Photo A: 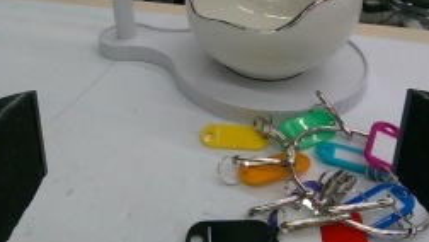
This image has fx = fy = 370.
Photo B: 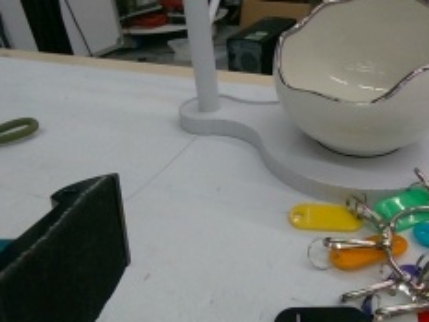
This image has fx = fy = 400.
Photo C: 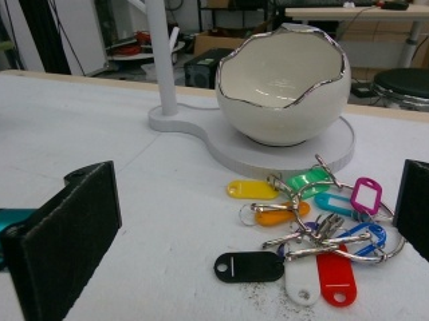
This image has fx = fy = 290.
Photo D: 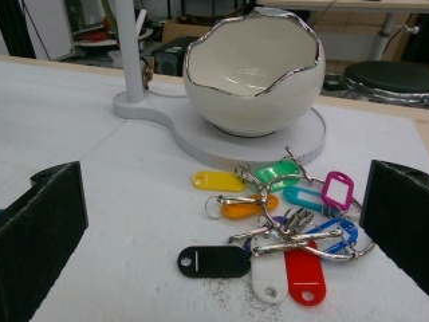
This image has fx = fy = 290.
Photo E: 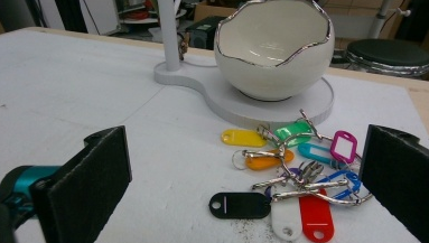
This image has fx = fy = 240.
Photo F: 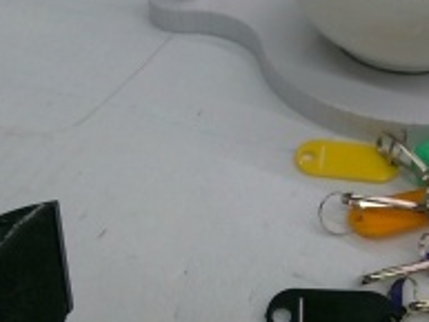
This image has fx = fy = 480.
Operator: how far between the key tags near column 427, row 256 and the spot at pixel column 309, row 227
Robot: 5 centimeters
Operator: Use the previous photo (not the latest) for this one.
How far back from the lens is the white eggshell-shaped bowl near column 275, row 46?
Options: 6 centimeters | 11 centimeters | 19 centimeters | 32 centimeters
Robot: 32 centimeters
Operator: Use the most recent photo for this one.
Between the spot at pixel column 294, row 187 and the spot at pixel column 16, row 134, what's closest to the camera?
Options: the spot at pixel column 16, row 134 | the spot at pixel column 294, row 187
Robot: the spot at pixel column 294, row 187
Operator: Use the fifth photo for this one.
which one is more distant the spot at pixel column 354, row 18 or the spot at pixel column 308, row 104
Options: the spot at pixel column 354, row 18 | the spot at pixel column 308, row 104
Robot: the spot at pixel column 354, row 18
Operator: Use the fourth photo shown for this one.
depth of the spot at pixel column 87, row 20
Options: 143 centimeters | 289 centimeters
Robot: 289 centimeters
